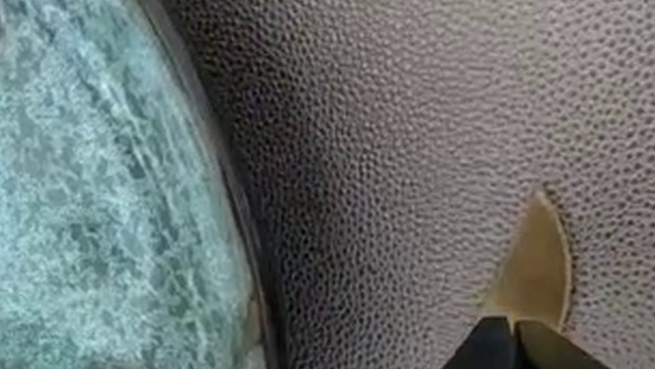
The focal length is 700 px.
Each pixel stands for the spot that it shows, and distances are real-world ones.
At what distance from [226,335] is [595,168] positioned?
0.079m

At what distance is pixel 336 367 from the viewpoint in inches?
5.53

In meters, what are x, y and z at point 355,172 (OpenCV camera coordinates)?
(0.006, -0.002, 0.131)

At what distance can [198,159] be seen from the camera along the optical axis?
13.9 centimetres

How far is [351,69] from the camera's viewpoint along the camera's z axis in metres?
0.128

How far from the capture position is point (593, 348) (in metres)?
0.114

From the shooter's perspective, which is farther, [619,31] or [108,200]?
[108,200]

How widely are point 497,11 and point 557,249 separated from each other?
41 mm

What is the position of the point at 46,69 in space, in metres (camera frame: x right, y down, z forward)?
(-0.054, -0.022, 0.151)

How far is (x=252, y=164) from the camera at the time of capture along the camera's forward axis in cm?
14.1

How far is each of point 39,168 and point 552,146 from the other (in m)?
0.106

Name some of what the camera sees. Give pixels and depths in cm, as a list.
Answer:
- gold knife [533, 267]: 11.6 cm

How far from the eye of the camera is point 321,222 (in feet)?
0.447

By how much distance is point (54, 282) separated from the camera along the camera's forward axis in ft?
0.529

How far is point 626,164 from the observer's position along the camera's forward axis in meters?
0.106

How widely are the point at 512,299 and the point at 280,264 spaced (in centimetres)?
4.8

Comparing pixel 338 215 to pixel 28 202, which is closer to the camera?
pixel 338 215
